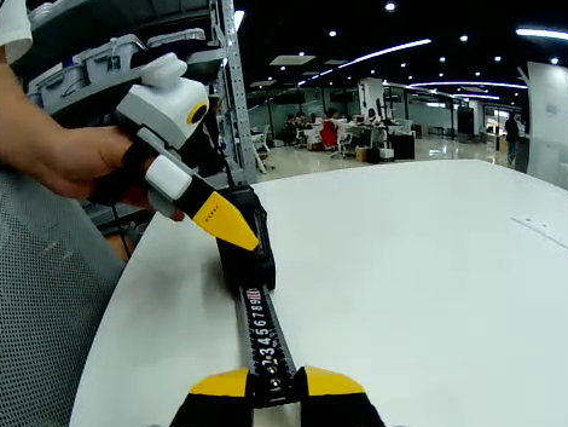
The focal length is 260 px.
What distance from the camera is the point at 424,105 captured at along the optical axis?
217.17 inches

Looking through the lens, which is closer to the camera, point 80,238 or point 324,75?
point 80,238

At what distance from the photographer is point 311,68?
18.592 ft

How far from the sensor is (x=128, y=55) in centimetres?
81.4

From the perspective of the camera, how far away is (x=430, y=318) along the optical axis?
0.158 metres

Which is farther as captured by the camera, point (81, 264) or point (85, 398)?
point (81, 264)

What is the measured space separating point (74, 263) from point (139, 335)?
0.131 metres

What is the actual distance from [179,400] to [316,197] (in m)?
0.394

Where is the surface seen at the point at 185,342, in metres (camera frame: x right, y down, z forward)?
(-0.076, 0.097, 0.166)

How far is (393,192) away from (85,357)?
0.527m

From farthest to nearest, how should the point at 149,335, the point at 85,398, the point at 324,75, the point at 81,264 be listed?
the point at 324,75, the point at 81,264, the point at 149,335, the point at 85,398

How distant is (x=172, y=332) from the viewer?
7.02 inches

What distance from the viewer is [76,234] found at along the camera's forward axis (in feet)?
0.775

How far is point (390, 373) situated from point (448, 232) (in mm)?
230

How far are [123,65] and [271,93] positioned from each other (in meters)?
5.695

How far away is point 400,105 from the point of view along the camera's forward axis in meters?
5.644

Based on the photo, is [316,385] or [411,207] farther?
[411,207]

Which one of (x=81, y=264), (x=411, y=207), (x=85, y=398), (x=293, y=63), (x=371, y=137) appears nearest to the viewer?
(x=85, y=398)

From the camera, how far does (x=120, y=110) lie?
0.182 m

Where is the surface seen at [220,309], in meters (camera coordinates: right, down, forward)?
(-0.055, 0.081, 0.203)

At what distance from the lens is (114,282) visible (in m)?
0.270

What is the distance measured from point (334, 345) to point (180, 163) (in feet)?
0.548

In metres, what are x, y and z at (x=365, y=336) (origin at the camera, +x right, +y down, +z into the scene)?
(0.057, 0.084, 0.156)
